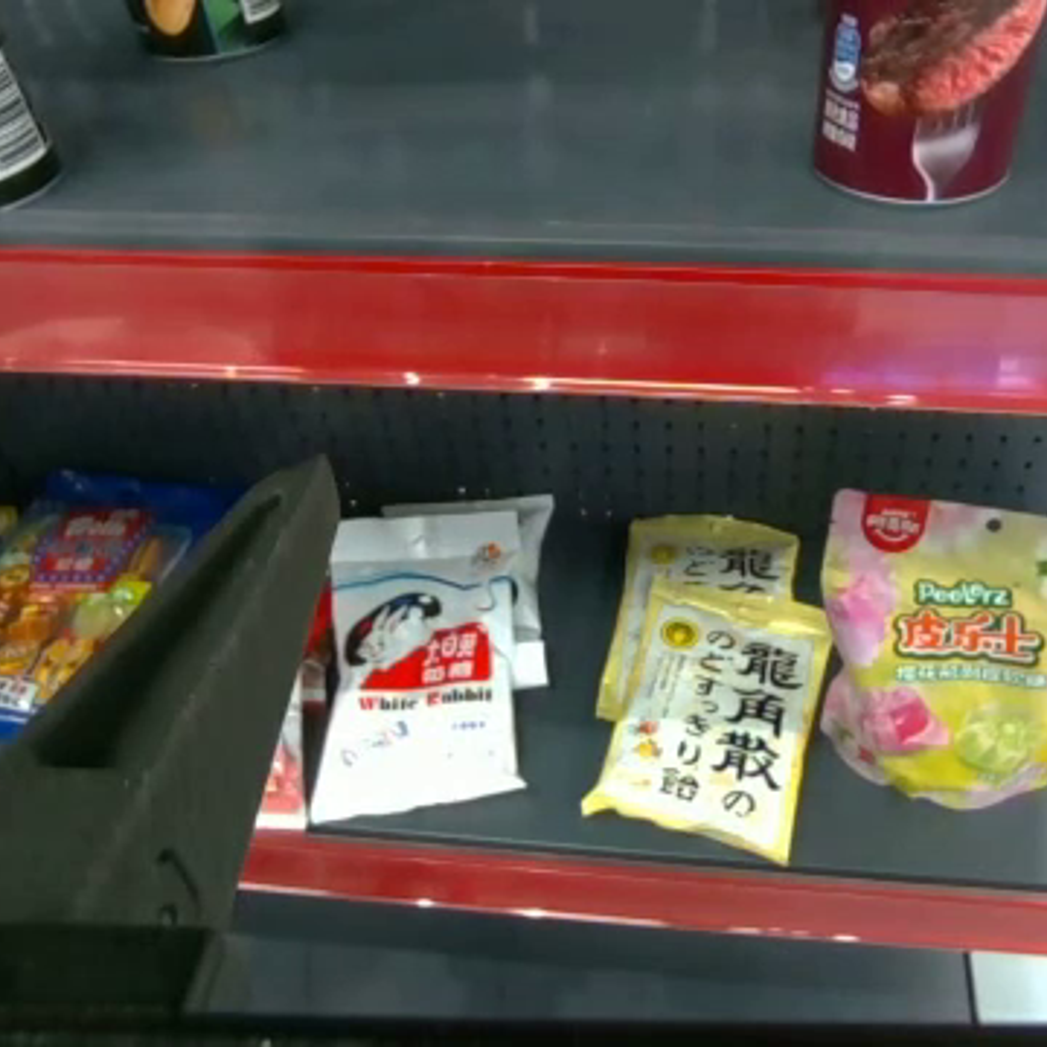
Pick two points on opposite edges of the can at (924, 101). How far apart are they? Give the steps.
Physical size ≈ 6.1 cm
Endpoints: (818, 101), (1025, 101)
Size in pixels = 1025 - 818 = 207 px
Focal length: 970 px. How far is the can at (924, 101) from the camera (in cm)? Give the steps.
Depth = focal length · physical size / size in pixels = 970 · 6.1 / 207 = 28.6 cm
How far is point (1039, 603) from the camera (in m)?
0.53
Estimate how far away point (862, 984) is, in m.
0.94
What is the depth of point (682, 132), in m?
0.35
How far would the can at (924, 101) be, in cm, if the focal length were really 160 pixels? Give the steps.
Depth = focal length · physical size / size in pixels = 160 · 6.1 / 207 = 4.7 cm
